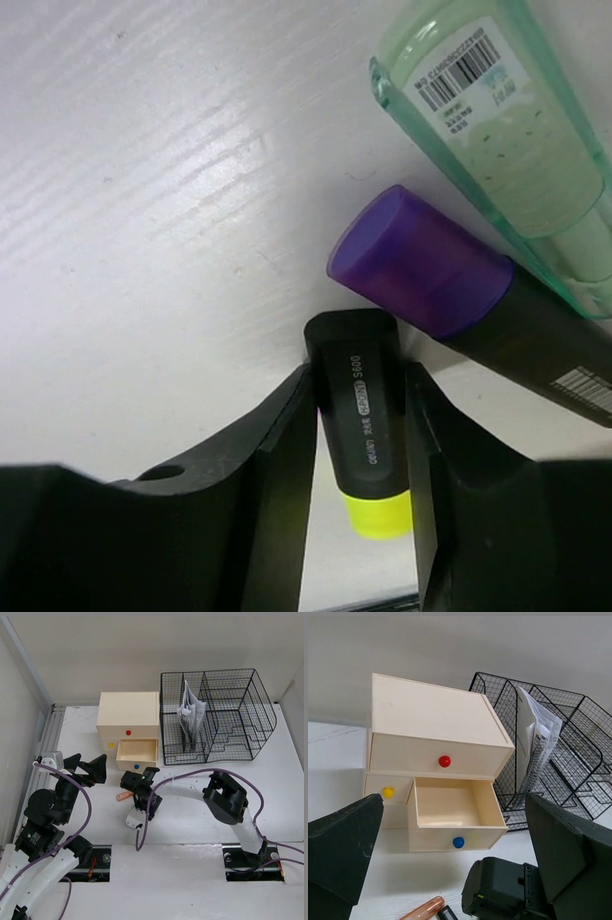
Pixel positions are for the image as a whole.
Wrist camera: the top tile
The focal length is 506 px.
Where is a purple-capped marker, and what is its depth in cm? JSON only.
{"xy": [505, 326], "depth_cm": 11.5}
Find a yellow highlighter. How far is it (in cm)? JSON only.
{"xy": [375, 510], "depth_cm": 15.0}
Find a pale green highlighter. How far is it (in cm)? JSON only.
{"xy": [530, 166], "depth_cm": 9.9}
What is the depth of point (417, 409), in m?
0.106
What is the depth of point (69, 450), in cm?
17.7
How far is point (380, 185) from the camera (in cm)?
10.6
